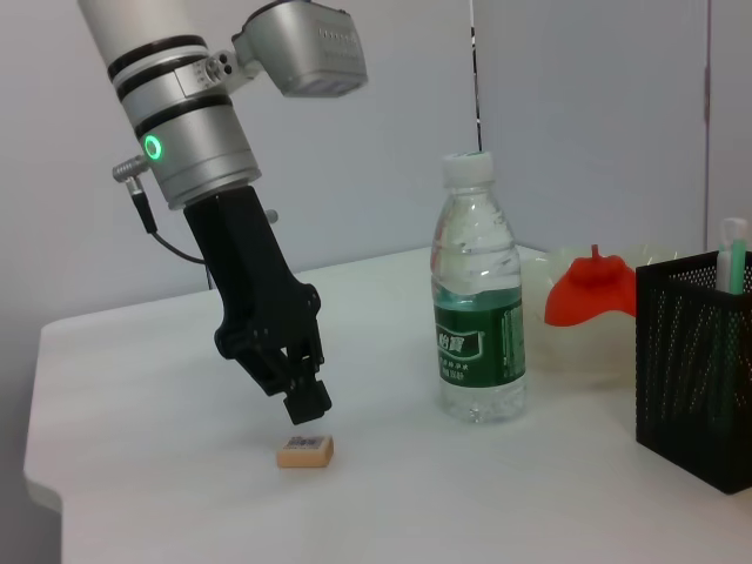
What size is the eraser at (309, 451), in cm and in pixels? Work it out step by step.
True span ≈ 3.4 cm
Edge pixels: (277, 451), (333, 451)
Span in the image = 333 - 277 = 56 px
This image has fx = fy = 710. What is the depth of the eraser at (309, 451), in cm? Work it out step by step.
Distance = focal length × true span / span in the image = 710 × 3.4 / 56 = 43.1 cm
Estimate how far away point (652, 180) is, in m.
0.718
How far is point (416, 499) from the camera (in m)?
0.398
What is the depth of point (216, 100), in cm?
39.4
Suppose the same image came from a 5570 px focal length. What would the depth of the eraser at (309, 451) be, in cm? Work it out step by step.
Distance = focal length × true span / span in the image = 5570 × 3.4 / 56 = 338.2 cm
